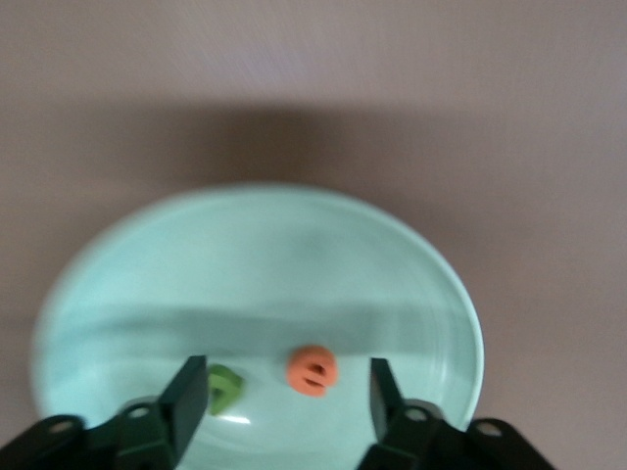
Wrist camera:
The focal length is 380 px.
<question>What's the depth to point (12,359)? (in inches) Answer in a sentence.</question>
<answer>Point (12,359) is at a depth of 7.5 in.</answer>
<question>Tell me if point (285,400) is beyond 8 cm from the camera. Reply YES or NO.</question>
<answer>YES</answer>
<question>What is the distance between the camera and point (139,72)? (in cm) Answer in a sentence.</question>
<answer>The range from the camera to point (139,72) is 15.0 cm.</answer>
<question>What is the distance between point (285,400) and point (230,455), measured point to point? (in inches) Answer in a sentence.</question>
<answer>The 3D distance between point (285,400) and point (230,455) comes to 1.9 in.</answer>
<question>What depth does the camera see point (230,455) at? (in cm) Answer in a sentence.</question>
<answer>The distance between the lens and point (230,455) is 21.2 cm.</answer>
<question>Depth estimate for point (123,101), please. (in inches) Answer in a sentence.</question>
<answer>In this image, the depth of point (123,101) is roughly 6.0 in.</answer>
